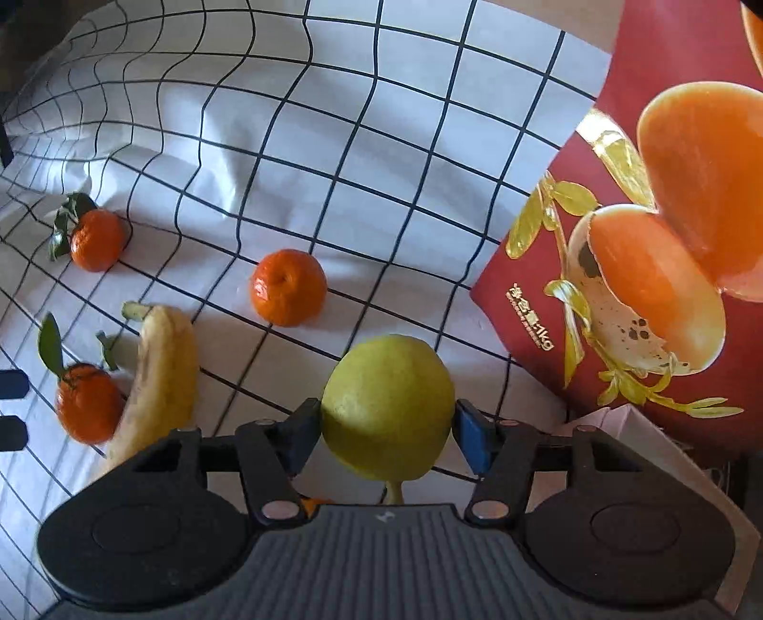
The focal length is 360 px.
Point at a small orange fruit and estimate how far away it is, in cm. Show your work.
Pixel: (287, 285)
Opposite edges: (251, 302), (324, 273)
Size in pixels = sqrt((324 - 251)^2 + (302 - 273)^2) = 79 px
Real size: about 4.2 cm
Distance = focal length * real size / size in pixels = 360 * 4.2 / 79 = 19.1 cm
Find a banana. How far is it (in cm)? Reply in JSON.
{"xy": [162, 395], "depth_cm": 14.1}
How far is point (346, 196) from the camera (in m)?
0.192
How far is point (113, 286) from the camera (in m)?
0.195
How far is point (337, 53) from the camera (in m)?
0.167
